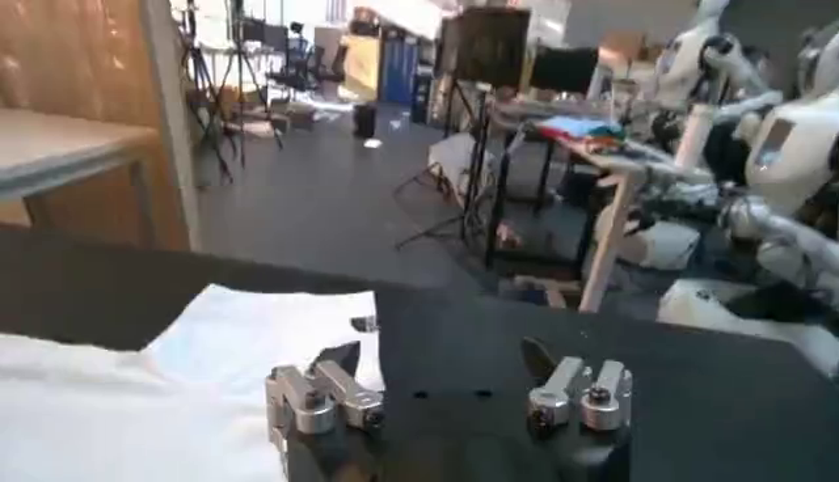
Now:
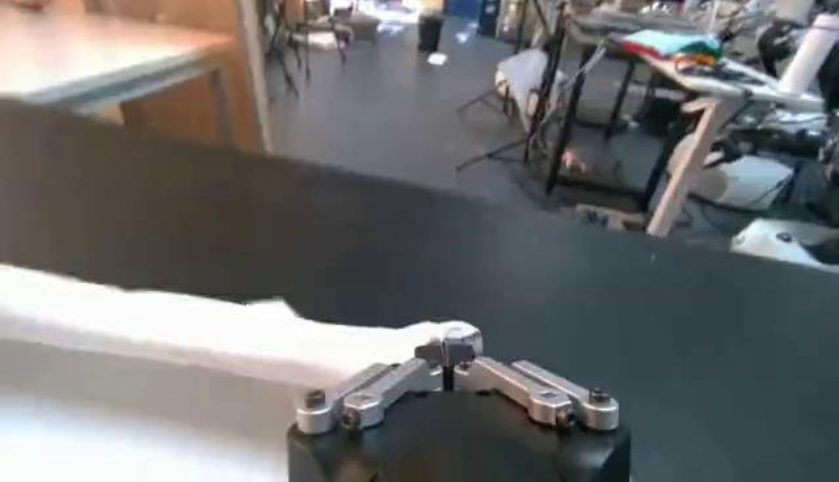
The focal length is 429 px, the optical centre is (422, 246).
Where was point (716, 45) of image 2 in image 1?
[618, 128]
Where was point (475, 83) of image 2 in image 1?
[409, 165]
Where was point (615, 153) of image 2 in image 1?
[545, 225]
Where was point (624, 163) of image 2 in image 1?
[555, 233]
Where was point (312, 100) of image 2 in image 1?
[248, 186]
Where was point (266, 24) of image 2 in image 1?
[200, 115]
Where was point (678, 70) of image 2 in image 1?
[589, 150]
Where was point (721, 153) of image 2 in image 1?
[637, 222]
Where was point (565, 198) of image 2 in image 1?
[504, 270]
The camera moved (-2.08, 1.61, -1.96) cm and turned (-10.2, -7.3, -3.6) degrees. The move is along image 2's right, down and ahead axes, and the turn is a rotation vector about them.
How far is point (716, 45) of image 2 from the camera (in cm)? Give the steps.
Same point in image 1: (618, 128)
Lens distortion: small
Corrected for the turn = (618, 128) rotated by (10.2, 7.3, 3.6) degrees = (717, 45)
Disparity in x = 717 − 716 = 1 px, too small to triangulate
Depth ≈ 140.1 cm
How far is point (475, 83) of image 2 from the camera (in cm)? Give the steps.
Same point in image 1: (409, 165)
Lens distortion: small
Corrected for the turn = (409, 165) rotated by (10.2, 7.3, 3.6) degrees = (473, 83)
Disparity in x = 473 − 475 = -2 px, too small to triangulate
Depth ≈ 405.8 cm
